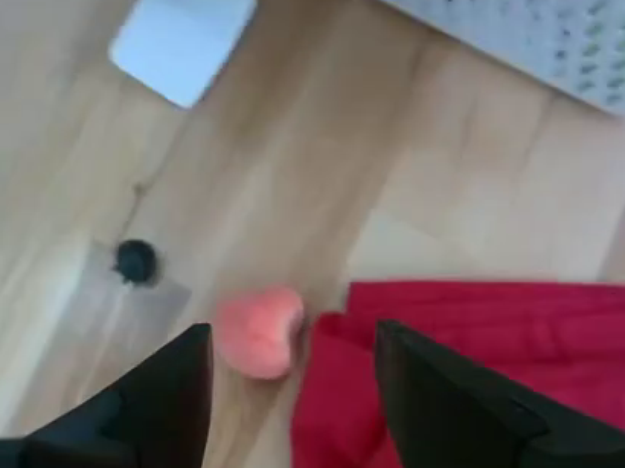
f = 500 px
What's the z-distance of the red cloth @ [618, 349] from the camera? Approximately 17.2 centimetres
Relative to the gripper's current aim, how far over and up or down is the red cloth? 12.1 centimetres to the right / 3.4 centimetres down
